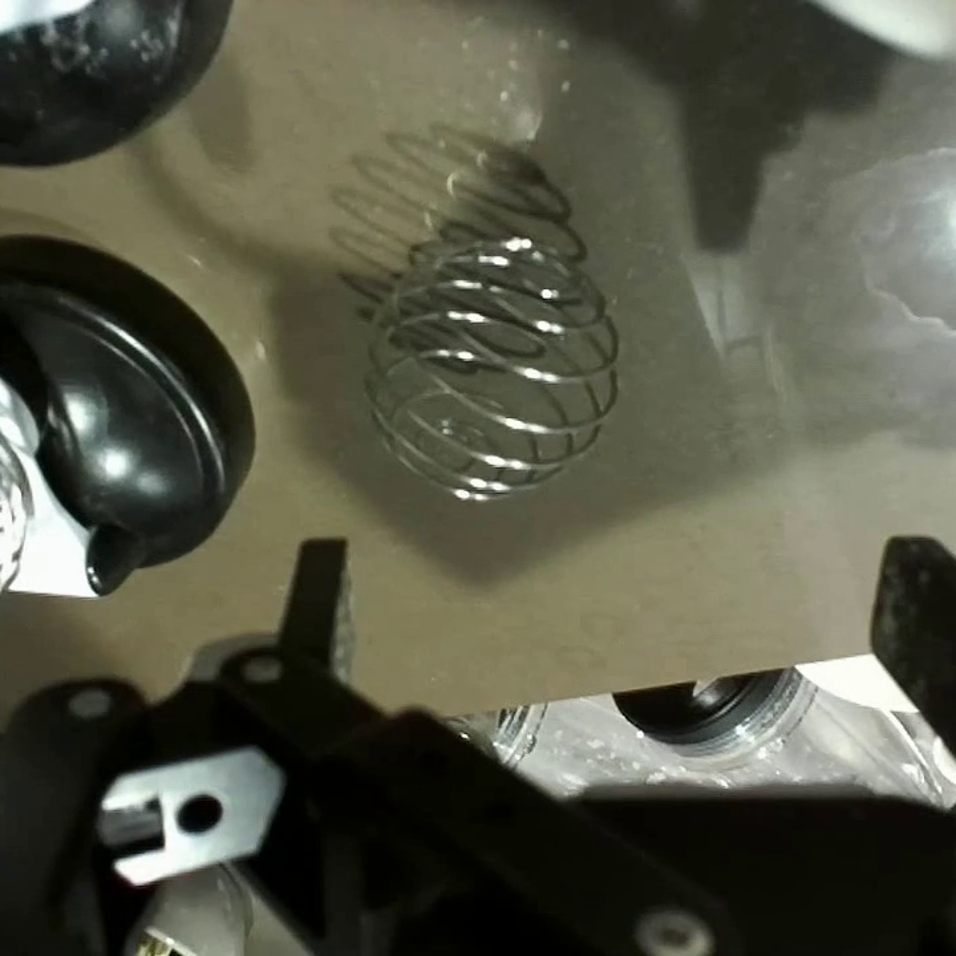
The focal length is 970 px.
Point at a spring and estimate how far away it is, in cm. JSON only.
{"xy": [493, 387], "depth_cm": 23.7}
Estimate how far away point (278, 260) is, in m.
0.226
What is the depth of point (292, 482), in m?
0.271
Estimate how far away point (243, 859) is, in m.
0.115
